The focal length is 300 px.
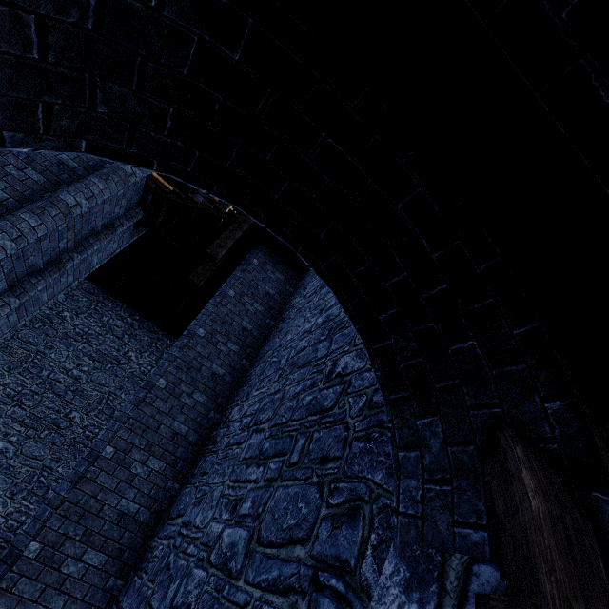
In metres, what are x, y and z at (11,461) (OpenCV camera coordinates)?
(-11.41, 6.14, 11.88)

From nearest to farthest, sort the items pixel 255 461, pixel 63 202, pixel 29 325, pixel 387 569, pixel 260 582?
pixel 387 569, pixel 260 582, pixel 255 461, pixel 63 202, pixel 29 325

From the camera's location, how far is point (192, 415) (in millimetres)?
6672

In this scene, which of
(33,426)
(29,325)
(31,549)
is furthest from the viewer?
(29,325)

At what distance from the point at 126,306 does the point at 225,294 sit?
11.1 metres

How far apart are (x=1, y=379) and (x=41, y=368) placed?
129 centimetres

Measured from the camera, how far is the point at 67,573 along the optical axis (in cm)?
473

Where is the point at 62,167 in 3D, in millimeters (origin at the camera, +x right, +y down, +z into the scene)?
(-4996, -2817, 6281)

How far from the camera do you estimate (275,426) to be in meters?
4.29

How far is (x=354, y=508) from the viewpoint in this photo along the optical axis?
2.28 m

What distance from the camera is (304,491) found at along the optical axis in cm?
287

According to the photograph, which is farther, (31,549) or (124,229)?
(124,229)

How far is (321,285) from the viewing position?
7.38 meters

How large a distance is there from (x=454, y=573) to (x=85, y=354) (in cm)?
1747

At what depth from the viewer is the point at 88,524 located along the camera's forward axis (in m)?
5.07

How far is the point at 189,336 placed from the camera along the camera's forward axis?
24.3ft

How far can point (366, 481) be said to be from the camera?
235 cm

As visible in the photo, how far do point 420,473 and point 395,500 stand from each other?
0.23m

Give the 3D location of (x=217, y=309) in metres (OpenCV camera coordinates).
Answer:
(-2.31, 0.14, 8.09)

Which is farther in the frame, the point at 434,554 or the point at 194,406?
the point at 194,406

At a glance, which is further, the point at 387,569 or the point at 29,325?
the point at 29,325

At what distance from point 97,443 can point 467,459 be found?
21.3 ft

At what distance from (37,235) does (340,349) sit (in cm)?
565
